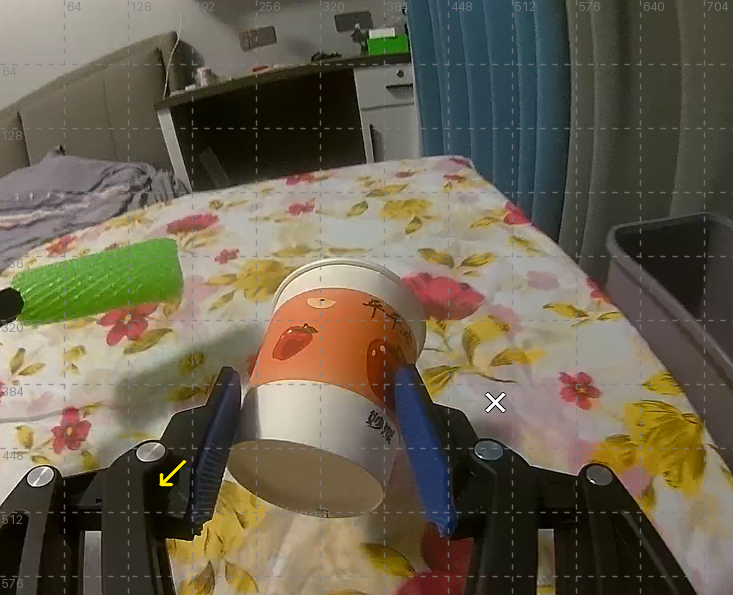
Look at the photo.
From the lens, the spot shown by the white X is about 21.9 cm away.
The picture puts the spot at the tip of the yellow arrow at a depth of 6.6 cm.
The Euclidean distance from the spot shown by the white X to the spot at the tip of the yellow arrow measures 19.5 cm.
